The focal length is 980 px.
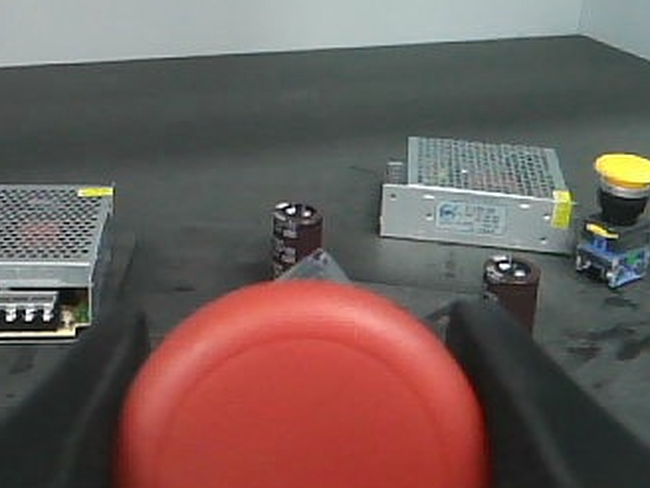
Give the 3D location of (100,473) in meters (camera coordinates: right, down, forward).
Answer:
(-0.020, 0.021, 0.092)

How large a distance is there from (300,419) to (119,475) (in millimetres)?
18

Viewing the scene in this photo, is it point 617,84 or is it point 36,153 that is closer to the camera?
point 36,153

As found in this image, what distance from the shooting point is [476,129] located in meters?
0.879

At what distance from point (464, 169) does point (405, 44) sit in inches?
19.29

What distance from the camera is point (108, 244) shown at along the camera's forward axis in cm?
59.5

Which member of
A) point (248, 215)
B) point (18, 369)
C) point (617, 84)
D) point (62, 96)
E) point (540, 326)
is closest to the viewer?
point (18, 369)

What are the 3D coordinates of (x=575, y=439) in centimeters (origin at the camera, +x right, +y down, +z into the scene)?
(2.2, 1.7, 9.0)

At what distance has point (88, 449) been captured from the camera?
8.8 centimetres

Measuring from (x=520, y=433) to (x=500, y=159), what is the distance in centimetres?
62.9

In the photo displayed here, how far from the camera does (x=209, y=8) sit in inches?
40.61

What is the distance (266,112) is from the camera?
2.930ft

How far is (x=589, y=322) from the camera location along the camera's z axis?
23.06 inches

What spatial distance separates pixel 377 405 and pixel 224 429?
0.049 ft

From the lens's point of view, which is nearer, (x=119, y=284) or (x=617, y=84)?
(x=119, y=284)

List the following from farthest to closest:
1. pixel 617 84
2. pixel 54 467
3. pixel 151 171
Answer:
pixel 617 84, pixel 151 171, pixel 54 467

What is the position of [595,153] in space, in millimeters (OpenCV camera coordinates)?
(231, -77, 841)

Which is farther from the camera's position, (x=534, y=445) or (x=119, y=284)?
(x=119, y=284)

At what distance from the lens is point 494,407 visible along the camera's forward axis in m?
0.099

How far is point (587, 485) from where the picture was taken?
0.271 feet

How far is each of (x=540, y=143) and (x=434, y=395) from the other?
784 millimetres

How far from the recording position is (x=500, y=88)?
999 mm

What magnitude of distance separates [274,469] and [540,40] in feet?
3.781
